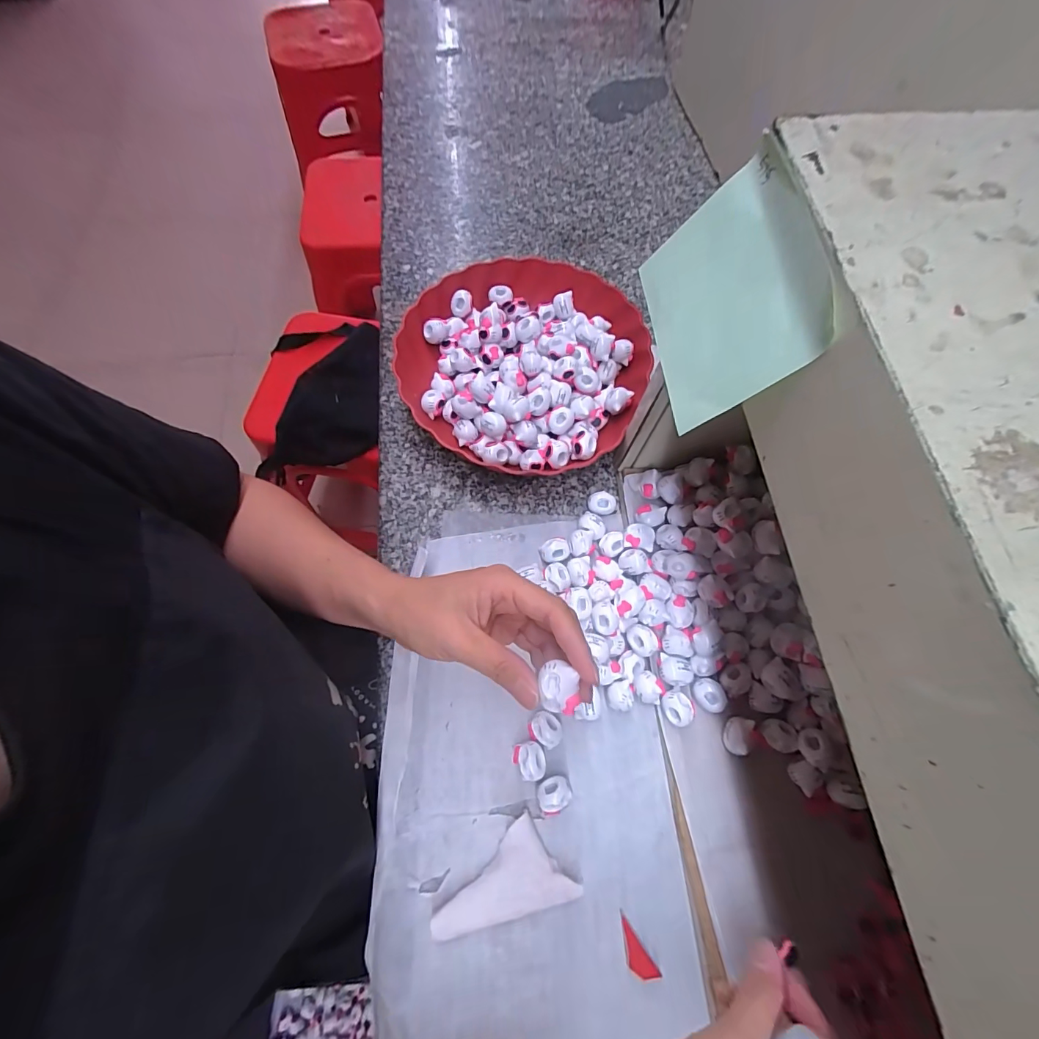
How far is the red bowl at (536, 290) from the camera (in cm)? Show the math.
Edge pixels: (393, 366), (653, 366)
Actual size: about 26.2 cm
Size in the image = 653 - 393 = 260 px
Focal length: about 440 px
Distance from the camera = focal length * actual size / size in the image = 440 * 26.2 / 260 = 44.3 cm
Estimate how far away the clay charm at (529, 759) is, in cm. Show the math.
Edge pixels: (529, 740), (529, 782)
Actual size: about 3.1 cm
Size in the image = 782 - 740 = 42 px
Distance from the camera = focal length * actual size / size in the image = 440 * 3.1 / 42 = 32.5 cm
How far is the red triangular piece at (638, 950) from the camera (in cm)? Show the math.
Edge pixels: (620, 914), (661, 977)
Actual size: about 5.1 cm
Size in the image = sqrt((661 - 620)^2 + (977 - 914)^2) = 75 px
Distance from the camera = focal length * actual size / size in the image = 440 * 5.1 / 75 = 29.9 cm
